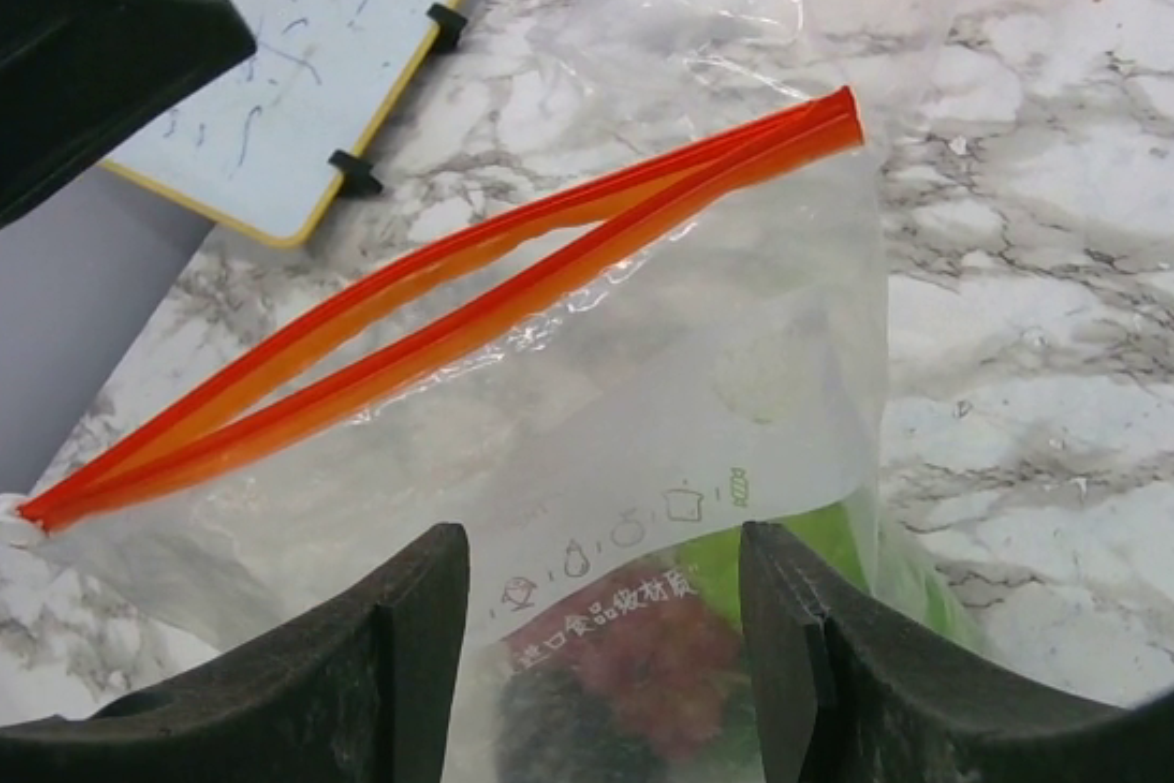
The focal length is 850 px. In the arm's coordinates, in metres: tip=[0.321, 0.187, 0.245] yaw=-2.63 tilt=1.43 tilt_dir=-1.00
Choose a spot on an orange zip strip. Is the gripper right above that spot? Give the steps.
Orange zip strip: pixel (797, 140)
Where the gripper would land: (864, 751)
Error right in the image ≈ 0.046 m, ignoring height (the point only appears left of the landing spot because of the viewpoint)
Error up in the image ≈ 0.072 m
Image right, in the arm's axes = (cos(yaw), sin(yaw)) = (cos(-2.63), sin(-2.63)) = (-0.872, -0.490)
Image up, in the arm's axes = (-sin(yaw), cos(yaw)) = (0.490, -0.872)
Move = error right · image right + error up · image up = 0.046 · (-0.872, -0.490) + 0.072 · (0.490, -0.872) = (-0.005, -0.085) m
Target = tip + move = (0.321, 0.187) + (-0.005, -0.085) = (0.316, 0.102) m
Length of the move = √((-0.005)² + (-0.085)²) = 0.085 m
Lined up (within 0.02 m)? 0.085 ≥ 0.02, so no
